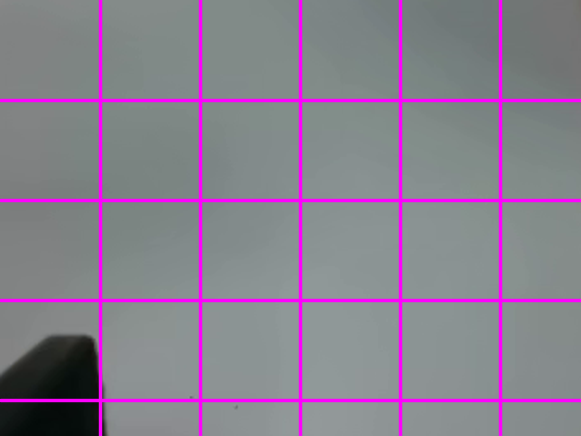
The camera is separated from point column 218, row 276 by 391 millimeters.
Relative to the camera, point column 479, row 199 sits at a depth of 413 millimeters.
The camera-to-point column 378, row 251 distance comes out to 399 millimeters.
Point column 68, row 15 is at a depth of 456 millimeters.
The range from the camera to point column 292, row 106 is 434 millimeters.
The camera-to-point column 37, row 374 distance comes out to 111 millimeters.
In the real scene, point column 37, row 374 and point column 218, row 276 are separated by 280 millimeters, point to point.
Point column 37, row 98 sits 432 millimeters from the camera.
